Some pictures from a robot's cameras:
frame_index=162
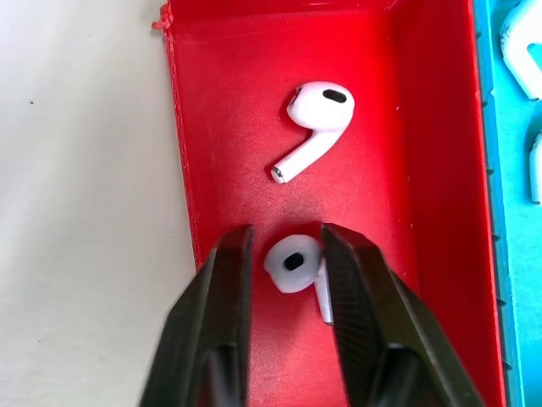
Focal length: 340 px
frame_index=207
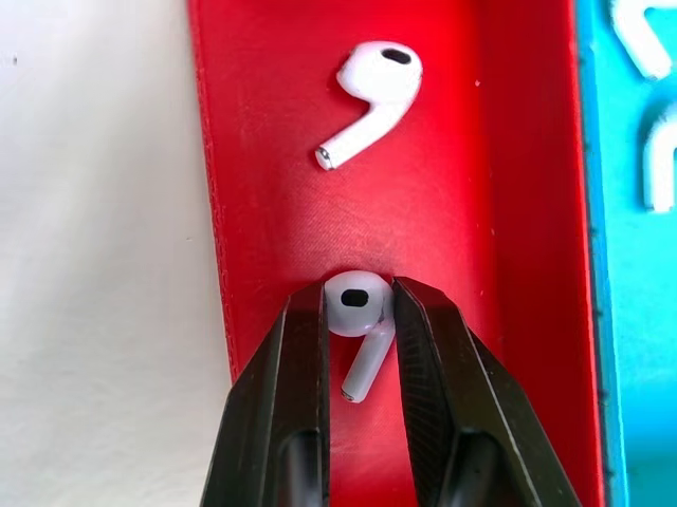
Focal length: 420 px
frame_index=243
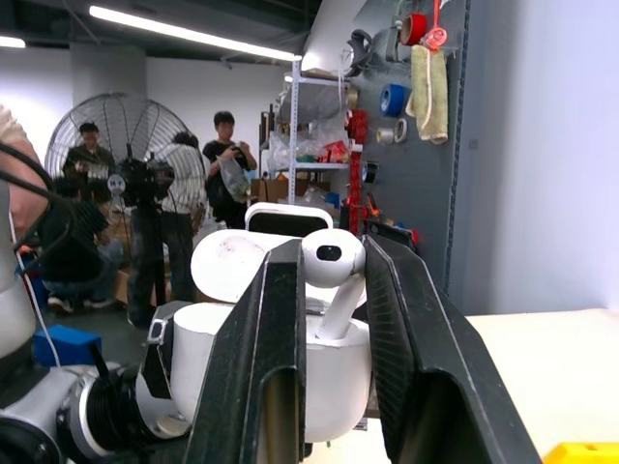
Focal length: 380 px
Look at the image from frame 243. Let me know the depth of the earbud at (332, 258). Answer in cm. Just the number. 9.5
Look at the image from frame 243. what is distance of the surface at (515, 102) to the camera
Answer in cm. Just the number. 99.1
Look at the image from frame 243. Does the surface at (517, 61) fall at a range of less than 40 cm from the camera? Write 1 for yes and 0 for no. 0
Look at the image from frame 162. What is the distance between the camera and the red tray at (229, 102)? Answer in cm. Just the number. 10.6
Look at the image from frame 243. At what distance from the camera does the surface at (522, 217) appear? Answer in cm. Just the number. 101.1
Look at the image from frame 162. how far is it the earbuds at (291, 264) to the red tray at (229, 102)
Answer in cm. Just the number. 5.5
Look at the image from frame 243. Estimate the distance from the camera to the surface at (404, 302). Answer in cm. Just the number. 6.6
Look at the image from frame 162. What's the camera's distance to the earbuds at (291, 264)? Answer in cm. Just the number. 10.2
